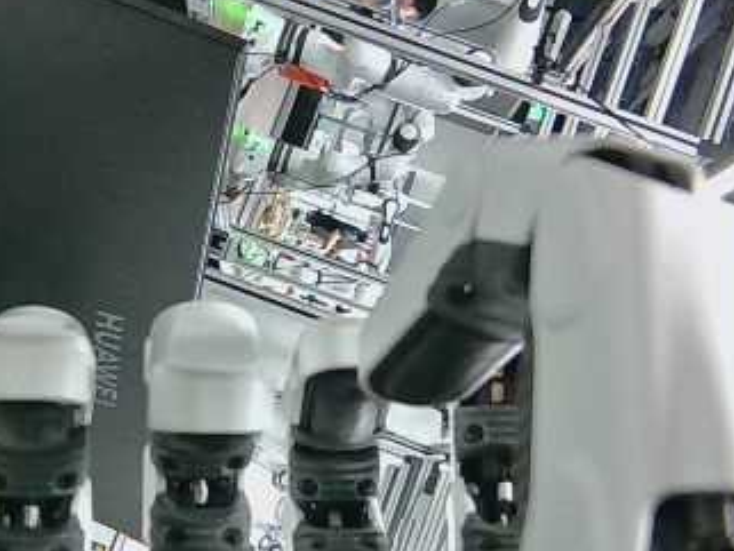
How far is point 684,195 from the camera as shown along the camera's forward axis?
12.0cm

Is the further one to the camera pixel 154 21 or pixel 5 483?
pixel 154 21

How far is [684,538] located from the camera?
0.103 metres

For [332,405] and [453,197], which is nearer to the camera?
[453,197]

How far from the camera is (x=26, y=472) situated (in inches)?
7.58

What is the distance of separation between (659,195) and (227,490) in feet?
0.360

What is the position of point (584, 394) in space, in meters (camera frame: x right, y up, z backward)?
(0.022, -0.012, -0.110)

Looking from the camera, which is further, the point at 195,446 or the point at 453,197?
the point at 195,446

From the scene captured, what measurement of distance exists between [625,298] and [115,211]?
496 mm

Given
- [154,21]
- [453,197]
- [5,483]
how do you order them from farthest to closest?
[154,21] > [5,483] > [453,197]

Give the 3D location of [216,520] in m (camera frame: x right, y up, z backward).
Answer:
(-0.027, -0.044, -0.188)

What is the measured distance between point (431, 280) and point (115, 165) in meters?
0.436

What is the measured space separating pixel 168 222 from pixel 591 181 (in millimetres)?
474

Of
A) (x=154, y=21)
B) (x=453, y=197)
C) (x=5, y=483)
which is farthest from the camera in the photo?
(x=154, y=21)

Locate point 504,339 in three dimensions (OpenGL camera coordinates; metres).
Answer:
(0.019, -0.009, -0.149)

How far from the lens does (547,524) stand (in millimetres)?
108

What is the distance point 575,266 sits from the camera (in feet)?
0.388

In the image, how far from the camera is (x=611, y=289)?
11.4 cm

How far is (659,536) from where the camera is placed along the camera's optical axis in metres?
0.104

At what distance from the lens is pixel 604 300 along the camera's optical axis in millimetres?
114

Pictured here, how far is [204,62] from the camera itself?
1.625 ft

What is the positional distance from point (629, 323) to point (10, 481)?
12.9 cm
